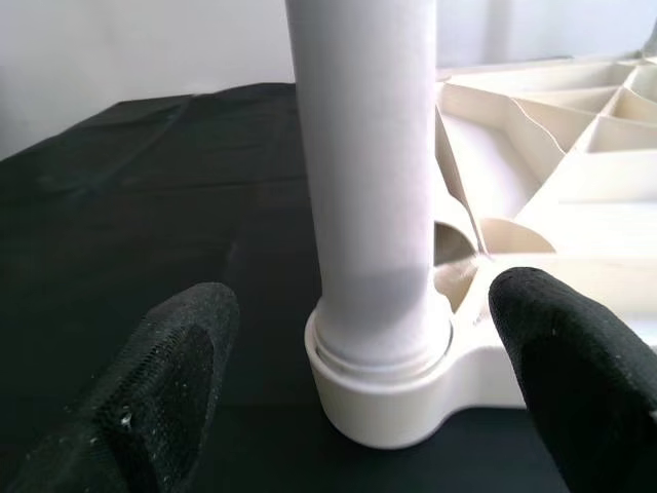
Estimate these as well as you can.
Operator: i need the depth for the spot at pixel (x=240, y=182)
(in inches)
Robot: Around 14.7 inches.
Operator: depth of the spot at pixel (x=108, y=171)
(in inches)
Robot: Around 16.9 inches.
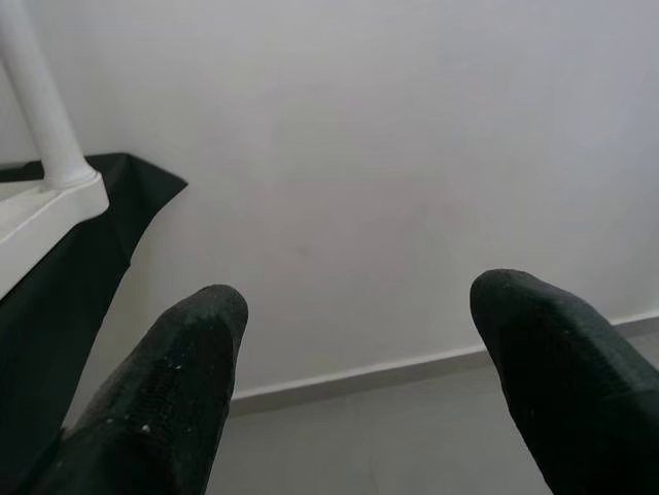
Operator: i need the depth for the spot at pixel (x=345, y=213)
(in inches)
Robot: Around 32.4 inches.
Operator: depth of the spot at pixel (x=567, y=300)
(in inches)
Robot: Around 3.0 inches.
